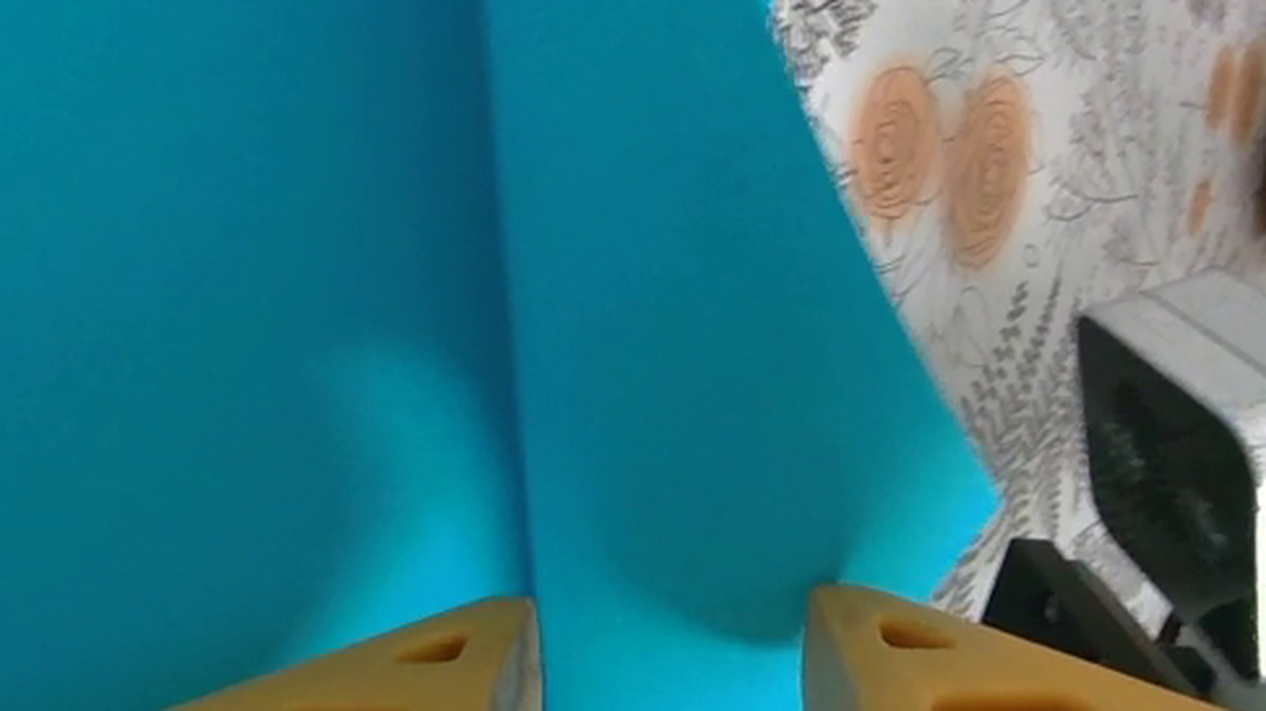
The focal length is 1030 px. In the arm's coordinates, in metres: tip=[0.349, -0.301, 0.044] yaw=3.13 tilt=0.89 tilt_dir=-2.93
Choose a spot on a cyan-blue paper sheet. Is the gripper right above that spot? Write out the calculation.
Cyan-blue paper sheet: pixel (392, 264)
Where the gripper would land: (504, 555)
Error right in the picture ≈ -0.008 m
Error up in the picture ≈ 0.033 m
Picture right, in the arm's axes = (cos(yaw), sin(yaw)) = (cos(3.13), sin(3.13)) = (-1.000, 0.012)
Picture up, in the arm's axes = (-sin(yaw), cos(yaw)) = (-0.012, -1.000)
Move = error right × picture right + error up × picture up = -0.008 × (-1.000, 0.012) + 0.033 × (-0.012, -1.000) = (0.008, -0.033) m
Target = tip + move = (0.349, -0.301) + (0.008, -0.033) = (0.357, -0.334) m
Length of the move = √(0.008² + (-0.033)²) = 0.034 m
Lined up (within 0.02 m)? 0.034 ≥ 0.02, so no
